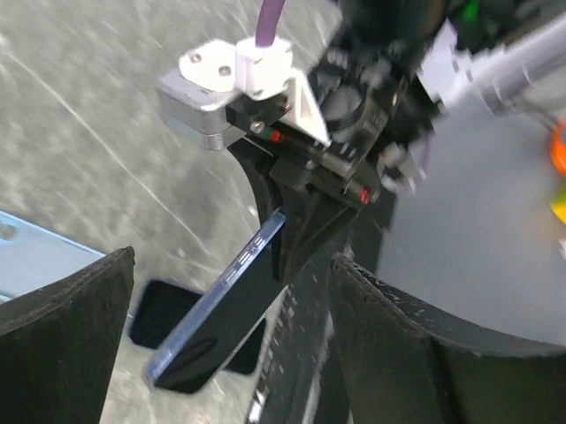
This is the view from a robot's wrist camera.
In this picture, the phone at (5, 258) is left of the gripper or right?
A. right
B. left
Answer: B
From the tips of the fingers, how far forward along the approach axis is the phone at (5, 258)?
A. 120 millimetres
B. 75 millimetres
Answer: A
